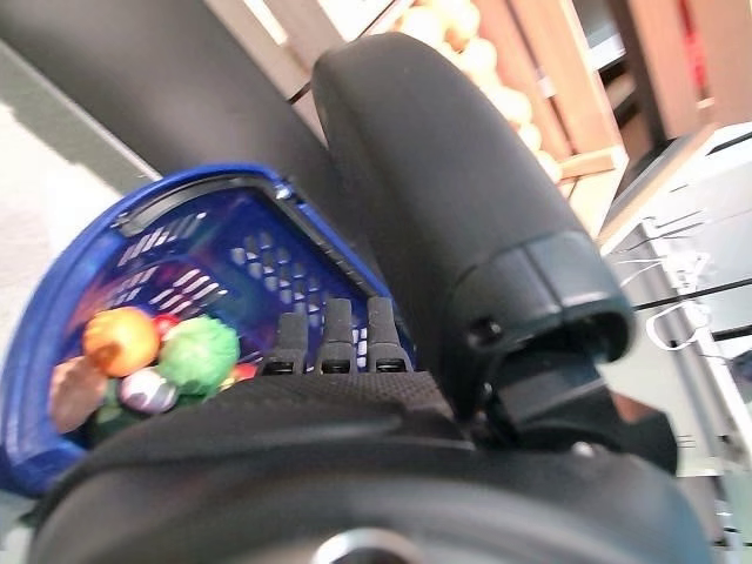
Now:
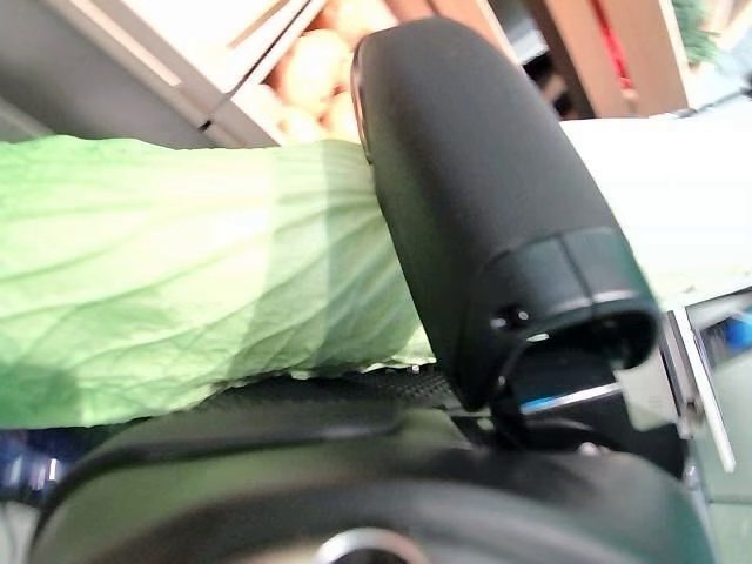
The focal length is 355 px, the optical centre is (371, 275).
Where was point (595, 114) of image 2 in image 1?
[665, 123]
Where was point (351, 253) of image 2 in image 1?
out of view
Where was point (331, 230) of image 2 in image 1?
out of view
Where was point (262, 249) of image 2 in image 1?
out of view
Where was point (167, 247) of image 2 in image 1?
out of view
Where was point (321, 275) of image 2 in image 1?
out of view
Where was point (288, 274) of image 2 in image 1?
out of view
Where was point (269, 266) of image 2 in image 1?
out of view
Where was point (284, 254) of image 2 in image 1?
out of view
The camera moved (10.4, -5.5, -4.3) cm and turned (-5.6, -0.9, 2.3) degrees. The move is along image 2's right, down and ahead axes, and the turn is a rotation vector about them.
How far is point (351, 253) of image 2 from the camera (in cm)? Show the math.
Same point in image 1: out of view, so can't triangulate
Estimated depth ~ 9.2 cm
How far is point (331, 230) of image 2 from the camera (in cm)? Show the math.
Same point in image 1: out of view, so can't triangulate
Estimated depth ~ 9.1 cm
